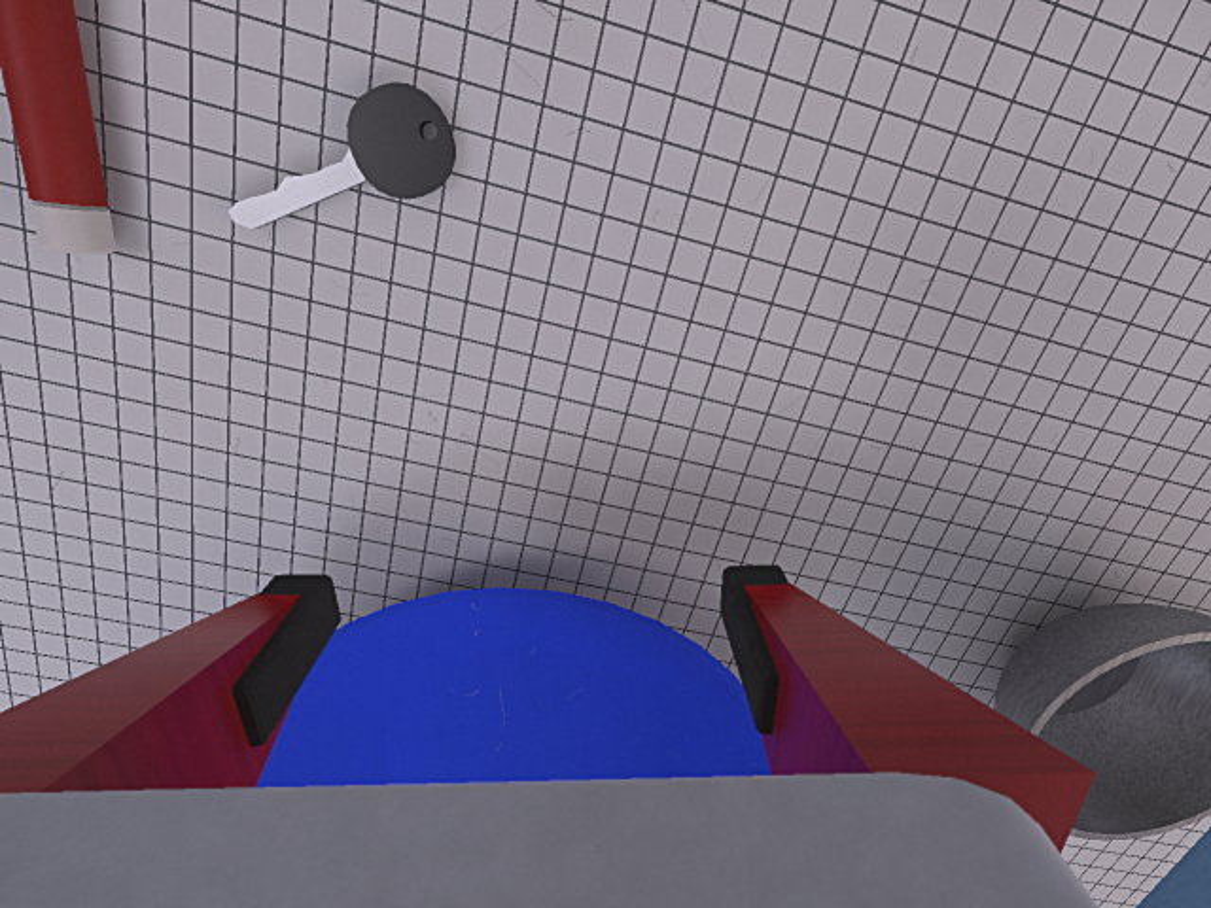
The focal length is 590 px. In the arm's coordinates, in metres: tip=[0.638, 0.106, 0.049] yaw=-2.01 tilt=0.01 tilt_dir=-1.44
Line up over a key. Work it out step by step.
Key: at (369, 157)
Where the gripper would land: (551, 454)
Error right in the picture ~ -0.038 m
Error up in the picture ~ 0.077 m
Picture right, in the arm's axes = (cos(yaw), sin(yaw)) = (cos(-2.01), sin(-2.01)) = (-0.425, -0.905)
Picture up, in the arm's axes = (-sin(yaw), cos(yaw)) = (0.905, -0.425)
Move = error right * picture right + error up * picture up = -0.038 * (-0.425, -0.905) + 0.077 * (0.905, -0.425) = (0.086, 0.002) m
New position = tip + move = (0.638, 0.106) + (0.086, 0.002) = (0.724, 0.108) m
Length of the move = sqrt(0.086**2 + 0.002**2) = 0.086 m
Lined up to begin with (within 0.02 m)? 0.086 >= 0.02, so no
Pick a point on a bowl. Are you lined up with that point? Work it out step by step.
Bowl: at (1123, 712)
Where the gripper would land: (551, 454)
Error right in the picture ~ 0.195 m
Error up in the picture ~ -0.100 m
Picture right, in the arm's axes = (cos(yaw), sin(yaw)) = (cos(-2.01), sin(-2.01)) = (-0.425, -0.905)
Picture up, in the arm's axes = (-sin(yaw), cos(yaw)) = (0.905, -0.425)
Move = error right * picture right + error up * picture up = 0.195 * (-0.425, -0.905) + (-0.100) * (0.905, -0.425) = (-0.173, -0.134) m
New position = tip + move = (0.638, 0.106) + (-0.173, -0.134) = (0.465, -0.028) m
Length of the move = sqrt((-0.173)**2 + (-0.134)**2) = 0.219 m
Lined up (within 0.02 m)? 0.219 >= 0.02, so no
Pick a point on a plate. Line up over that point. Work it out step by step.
Plate: at (513, 698)
Where the gripper would land: (551, 454)
Error right in the picture ~ -0.017 m
Error up in the picture ~ -0.089 m
Picture right, in the arm's axes = (cos(yaw), sin(yaw)) = (cos(-2.01), sin(-2.01)) = (-0.425, -0.905)
Picture up, in the arm's axes = (-sin(yaw), cos(yaw)) = (0.905, -0.425)
Move = error right * picture right + error up * picture up = -0.017 * (-0.425, -0.905) + (-0.089) * (0.905, -0.425) = (-0.073, 0.053) m
New position = tip + move = (0.638, 0.106) + (-0.073, 0.053) = (0.565, 0.159) m
Length of the move = sqrt((-0.073)**2 + 0.053**2) = 0.090 m
Lined up to begin with (within 0.02 m)? 0.090 >= 0.02, so no
